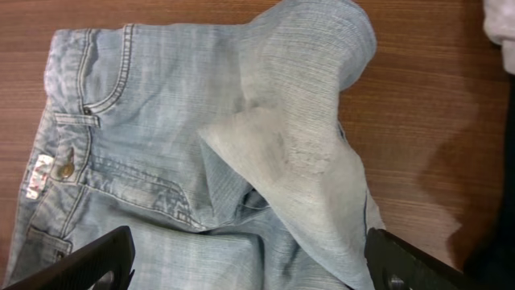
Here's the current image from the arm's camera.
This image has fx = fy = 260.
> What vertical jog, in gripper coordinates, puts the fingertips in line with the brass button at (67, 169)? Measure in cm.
down: 7.6
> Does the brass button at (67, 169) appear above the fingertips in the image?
yes
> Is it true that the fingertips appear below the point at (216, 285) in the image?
no
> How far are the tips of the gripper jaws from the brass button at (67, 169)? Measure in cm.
28.9
